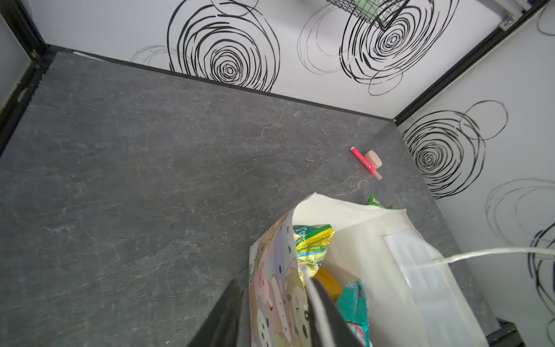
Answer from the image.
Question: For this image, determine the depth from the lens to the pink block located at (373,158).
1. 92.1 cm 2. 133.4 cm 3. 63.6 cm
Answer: 3.

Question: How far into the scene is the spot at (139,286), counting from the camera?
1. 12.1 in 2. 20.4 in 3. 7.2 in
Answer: 1.

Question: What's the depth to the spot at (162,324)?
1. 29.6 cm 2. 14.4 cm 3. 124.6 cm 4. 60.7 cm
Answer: 1.

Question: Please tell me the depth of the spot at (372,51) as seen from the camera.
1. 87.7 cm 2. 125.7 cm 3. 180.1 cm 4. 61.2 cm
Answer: 4.

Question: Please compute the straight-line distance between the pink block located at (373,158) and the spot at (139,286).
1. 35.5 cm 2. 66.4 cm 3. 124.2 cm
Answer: 2.

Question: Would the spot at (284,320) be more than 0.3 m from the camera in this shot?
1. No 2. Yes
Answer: 1.

